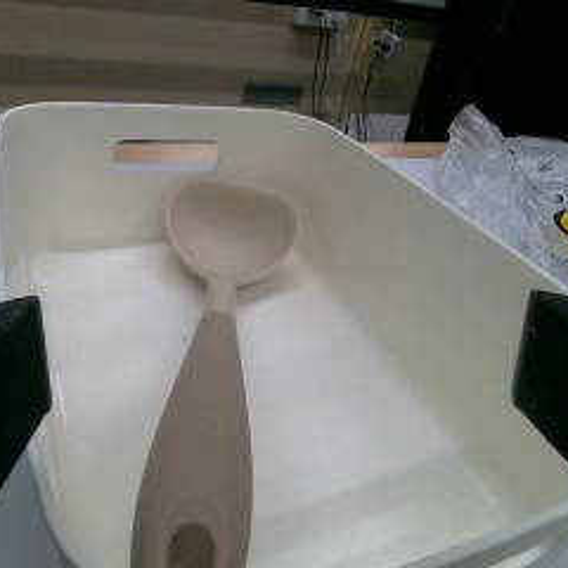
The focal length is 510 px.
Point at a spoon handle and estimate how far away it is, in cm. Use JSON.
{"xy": [195, 500], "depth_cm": 9.9}
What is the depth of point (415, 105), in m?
1.631
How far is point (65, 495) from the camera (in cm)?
19.4
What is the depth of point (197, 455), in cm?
11.1
